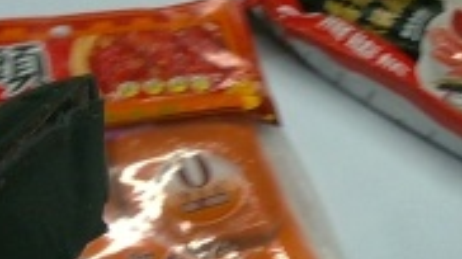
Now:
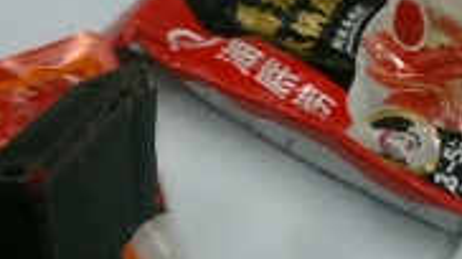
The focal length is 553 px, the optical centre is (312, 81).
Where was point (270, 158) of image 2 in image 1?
[353, 108]
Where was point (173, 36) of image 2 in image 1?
[281, 10]
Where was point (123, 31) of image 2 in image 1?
out of view
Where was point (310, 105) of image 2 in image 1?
[390, 67]
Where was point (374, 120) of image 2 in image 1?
[439, 84]
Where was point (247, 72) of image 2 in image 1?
[340, 39]
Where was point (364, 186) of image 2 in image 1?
[429, 133]
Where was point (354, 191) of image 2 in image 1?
[419, 139]
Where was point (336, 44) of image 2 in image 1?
[404, 33]
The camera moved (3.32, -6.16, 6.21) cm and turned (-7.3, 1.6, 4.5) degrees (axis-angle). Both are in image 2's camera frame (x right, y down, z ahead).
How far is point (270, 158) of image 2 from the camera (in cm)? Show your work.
In image 1: (353, 108)
Lens distortion: small
Corrected for the turn = (353, 108) rotated by (7.3, -1.6, -4.5) degrees = (337, 35)
Shift in y = 35 - 158 = -123 px
Pixels from centre = 35 - 81 = -46 px
Depth = (focal length * move down - pixels from centre * move ahead) / shift = (553 * (-6.16) - (-46) * 6.21) / (-123) = (-3406.48 - (-285.66)) / (-123) = -3120.82 / (-123) = 25.4 cm
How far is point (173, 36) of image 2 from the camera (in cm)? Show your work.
In image 1: (281, 10)
Lens distortion: small
Corrected for the turn = (281, 10) rotated by (7.3, -1.6, -4.5) degrees = (256, -60)
Shift in y = -60 - 36 = -96 px
Pixels from centre = -60 - 81 = -141 px
Depth = (focal length * move down - pixels from centre * move ahead) / shift = (553 * (-6.16) - (-141) * 6.21) / (-96) = (-3406.48 - (-875.61)) / (-96) = -2530.87 / (-96) = 26.4 cm
